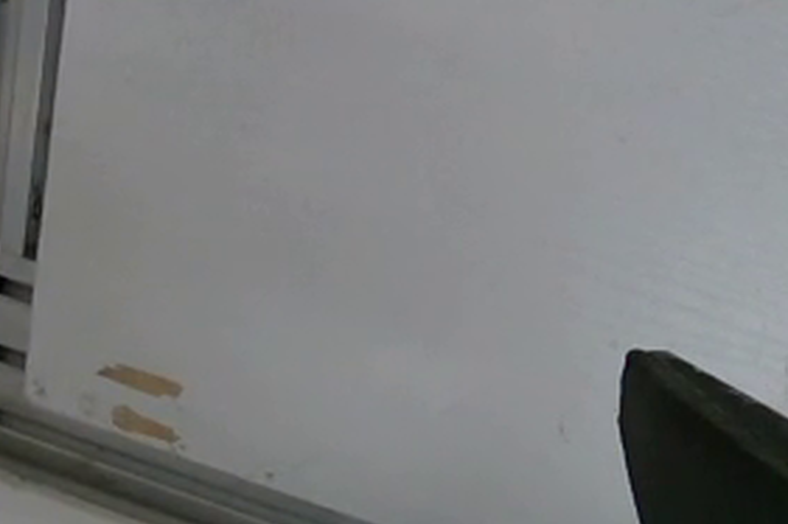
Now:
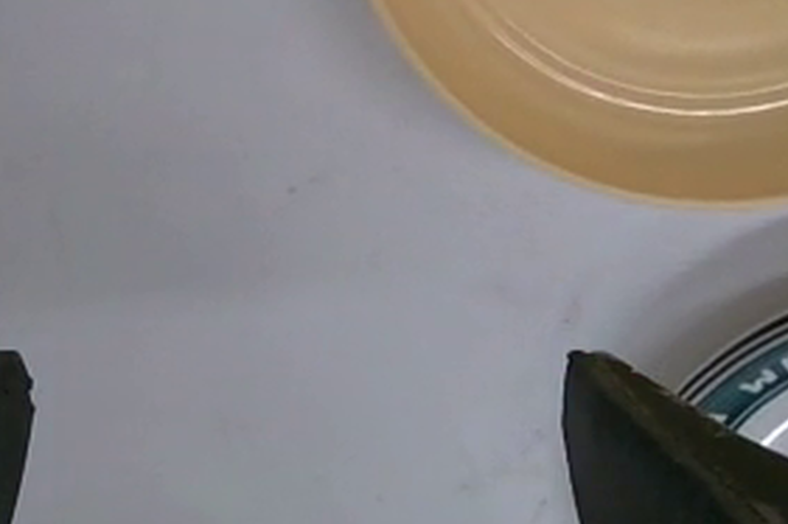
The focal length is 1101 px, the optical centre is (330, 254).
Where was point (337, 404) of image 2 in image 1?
[679, 263]
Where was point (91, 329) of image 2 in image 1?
[455, 79]
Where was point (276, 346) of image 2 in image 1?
[648, 168]
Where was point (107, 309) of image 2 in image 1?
[486, 62]
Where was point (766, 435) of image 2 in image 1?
out of view
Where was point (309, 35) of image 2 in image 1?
out of view
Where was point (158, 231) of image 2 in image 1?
out of view
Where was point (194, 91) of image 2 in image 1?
out of view
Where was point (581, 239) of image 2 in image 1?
out of view
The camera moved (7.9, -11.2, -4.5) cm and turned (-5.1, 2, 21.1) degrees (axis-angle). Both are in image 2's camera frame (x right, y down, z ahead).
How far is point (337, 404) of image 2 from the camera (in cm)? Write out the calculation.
Same point in image 1: (679, 263)
Lens distortion: small
With the camera's turn undone = (679, 263) rotated by (5.1, -2, -21.1) degrees = (603, 48)
Shift in y = 48 - 404 = -356 px
Pixels from centre = 48 - 254 = -206 px
Depth = (focal length * move down - pixels from centre * move ahead) / shift = (1101 * (-11.2) - (-206) * (-4.5)) / (-356) = (-12331.2 - 927) / (-356) = -13258.2 / (-356) = 37.2 cm
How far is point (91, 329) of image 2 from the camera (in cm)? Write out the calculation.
Same point in image 1: (455, 79)
Lens distortion: small
With the camera's turn undone = (455, 79) rotated by (5.1, -2, -21.1) degrees = (329, -48)
Shift in y = -48 - 329 = -377 px
Pixels from centre = -48 - 254 = -302 px
Depth = (focal length * move down - pixels from centre * move ahead) / shift = (1101 * (-11.2) - (-302) * (-4.5)) / (-377) = (-12331.2 - 1359) / (-377) = -13690.2 / (-377) = 36.3 cm
